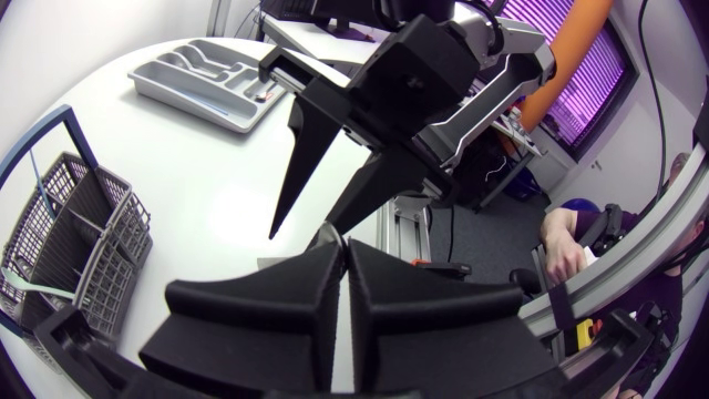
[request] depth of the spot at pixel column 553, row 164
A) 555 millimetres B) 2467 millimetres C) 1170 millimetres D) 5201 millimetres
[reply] B)
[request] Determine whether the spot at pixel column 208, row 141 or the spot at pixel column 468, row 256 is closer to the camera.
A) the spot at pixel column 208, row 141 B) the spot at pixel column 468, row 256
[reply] A)
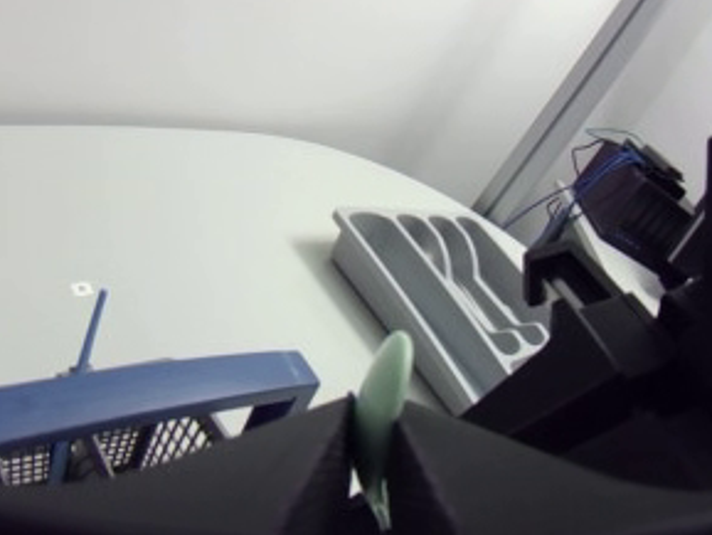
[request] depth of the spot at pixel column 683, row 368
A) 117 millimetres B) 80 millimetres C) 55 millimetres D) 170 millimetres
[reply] A)
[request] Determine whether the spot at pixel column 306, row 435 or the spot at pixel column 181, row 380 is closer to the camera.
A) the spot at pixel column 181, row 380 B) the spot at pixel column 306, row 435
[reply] B)
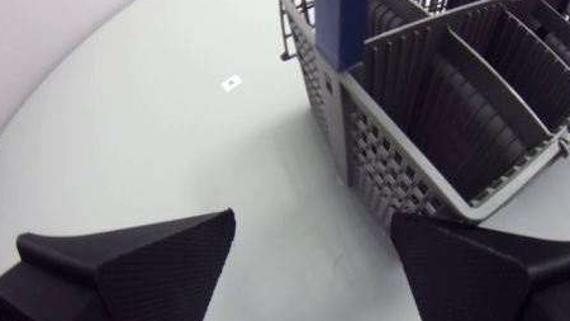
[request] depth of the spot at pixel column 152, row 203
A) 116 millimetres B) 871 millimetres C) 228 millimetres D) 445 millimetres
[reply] C)
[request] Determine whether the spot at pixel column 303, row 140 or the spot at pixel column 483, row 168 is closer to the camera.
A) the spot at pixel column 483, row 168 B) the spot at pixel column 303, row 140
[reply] A)
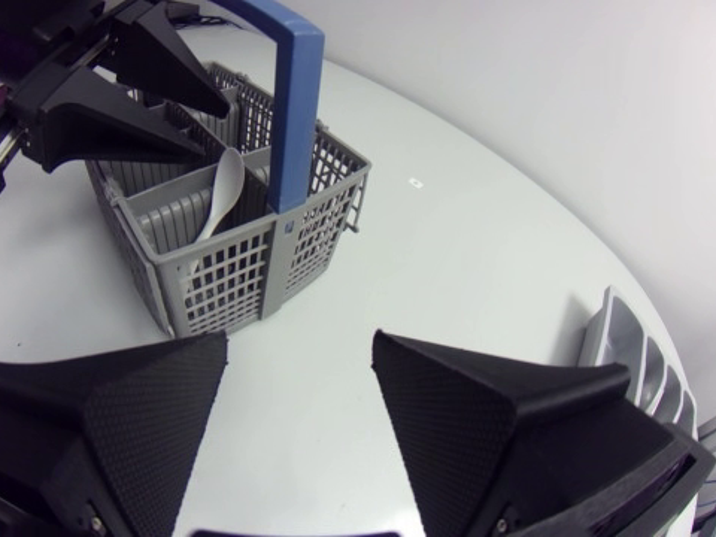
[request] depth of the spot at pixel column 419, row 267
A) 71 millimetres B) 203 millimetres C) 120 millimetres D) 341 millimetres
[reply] D)
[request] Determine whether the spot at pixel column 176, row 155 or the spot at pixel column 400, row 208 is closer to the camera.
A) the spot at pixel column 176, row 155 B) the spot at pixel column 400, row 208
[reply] A)
